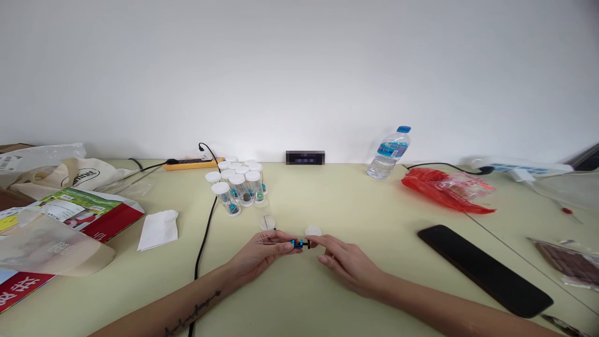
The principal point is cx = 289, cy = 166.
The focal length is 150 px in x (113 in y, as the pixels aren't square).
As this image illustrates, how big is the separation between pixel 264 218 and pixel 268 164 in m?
0.320

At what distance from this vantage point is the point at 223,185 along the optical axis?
12.36 inches

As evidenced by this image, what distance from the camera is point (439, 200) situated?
39.0 cm

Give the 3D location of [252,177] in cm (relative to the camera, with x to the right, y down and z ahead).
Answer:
(-8.8, 3.4, 35.2)

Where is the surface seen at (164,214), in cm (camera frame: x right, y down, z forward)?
(-30.7, 15.5, 36.4)

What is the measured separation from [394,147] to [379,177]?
5.96 inches

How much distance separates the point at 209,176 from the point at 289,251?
0.265 metres

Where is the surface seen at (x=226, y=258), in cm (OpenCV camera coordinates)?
(-12.3, 24.0, 29.0)

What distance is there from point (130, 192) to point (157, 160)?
253 millimetres

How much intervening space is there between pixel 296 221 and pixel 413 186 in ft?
1.192

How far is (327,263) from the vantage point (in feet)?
0.743

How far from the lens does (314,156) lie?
57.3cm

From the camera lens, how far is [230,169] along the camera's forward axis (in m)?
0.372

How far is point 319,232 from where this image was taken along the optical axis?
0.328m

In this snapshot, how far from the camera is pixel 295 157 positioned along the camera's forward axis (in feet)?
1.983

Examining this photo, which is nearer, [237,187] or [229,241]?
[229,241]

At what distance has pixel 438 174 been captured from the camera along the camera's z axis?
1.559 ft

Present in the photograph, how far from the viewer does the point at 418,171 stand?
0.491m

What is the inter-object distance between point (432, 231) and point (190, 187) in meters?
0.667
